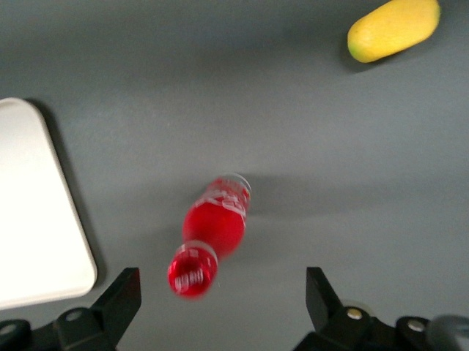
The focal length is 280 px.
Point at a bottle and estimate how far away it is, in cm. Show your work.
Pixel: (214, 226)
Endpoints: (182, 226), (238, 244)
Size in pixels = √((238 - 182)² + (244 - 226)²) = 59 px
Actual size ≈ 4.5 cm
Depth = focal length × actual size / size in pixels = 280 × 4.5 / 59 = 21.4 cm
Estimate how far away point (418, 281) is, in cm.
33.1
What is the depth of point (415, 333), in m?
0.085
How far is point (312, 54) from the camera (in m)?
0.296
